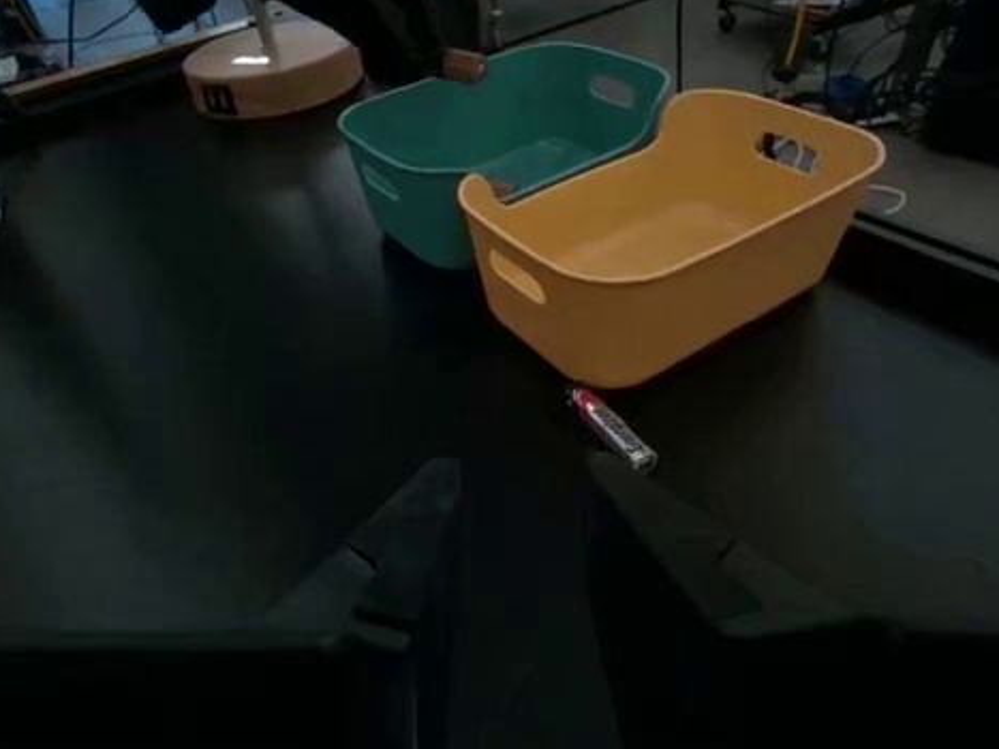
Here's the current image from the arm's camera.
Question: Please tell me the depth of the small battery at (610, 426) as seen from the camera. [mm]
Answer: I'd say 244 mm.

Question: Please tell me the depth of the yellow bin at (642, 289) as seen from the camera. [mm]
Answer: I'd say 226 mm.

Question: Please tell me the depth of the teal bin at (557, 114) as seen from the camera. [mm]
Answer: I'd say 416 mm.

Question: 300 mm: is the yellow bin at (642, 289) wider than that? True or false?
Answer: False.

